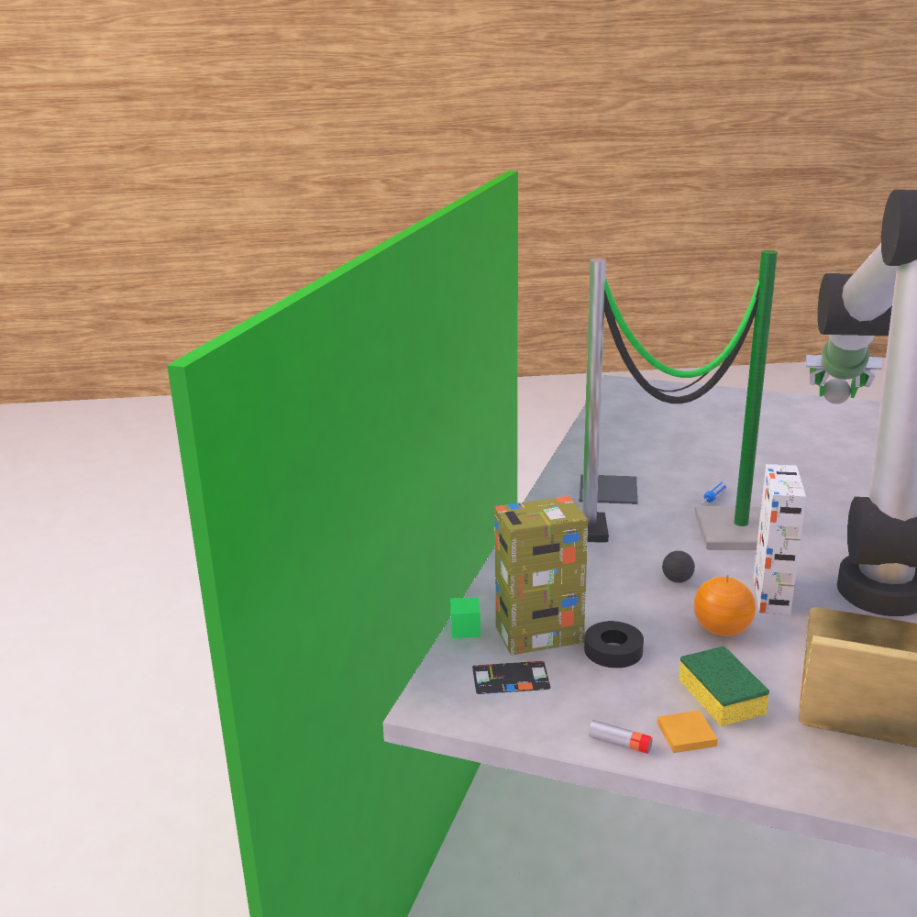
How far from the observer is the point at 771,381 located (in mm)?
4376

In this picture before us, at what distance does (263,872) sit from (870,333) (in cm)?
109.9

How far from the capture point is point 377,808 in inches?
66.65

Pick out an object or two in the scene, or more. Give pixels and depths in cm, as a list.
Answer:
- ball [836, 391]: 166.9 cm
- card [511, 677]: 120.3 cm

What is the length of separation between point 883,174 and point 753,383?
3.343 meters

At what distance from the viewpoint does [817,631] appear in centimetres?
125.2

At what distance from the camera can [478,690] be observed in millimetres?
1181

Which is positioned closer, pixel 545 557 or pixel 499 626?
pixel 545 557

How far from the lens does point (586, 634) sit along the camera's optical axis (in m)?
1.246

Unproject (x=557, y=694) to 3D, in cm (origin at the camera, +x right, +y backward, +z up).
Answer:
(11.2, -117.3, -26.8)

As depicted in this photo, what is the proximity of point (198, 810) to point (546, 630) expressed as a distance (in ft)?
4.136

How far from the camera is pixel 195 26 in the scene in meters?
3.802

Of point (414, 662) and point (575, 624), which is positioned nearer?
point (575, 624)

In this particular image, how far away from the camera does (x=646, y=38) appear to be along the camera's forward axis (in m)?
3.957

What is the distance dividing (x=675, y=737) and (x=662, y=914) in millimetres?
997

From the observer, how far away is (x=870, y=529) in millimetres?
1271

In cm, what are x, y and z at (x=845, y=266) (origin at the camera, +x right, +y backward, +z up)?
(165.6, -441.2, 82.1)

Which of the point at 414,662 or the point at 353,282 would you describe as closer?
the point at 353,282
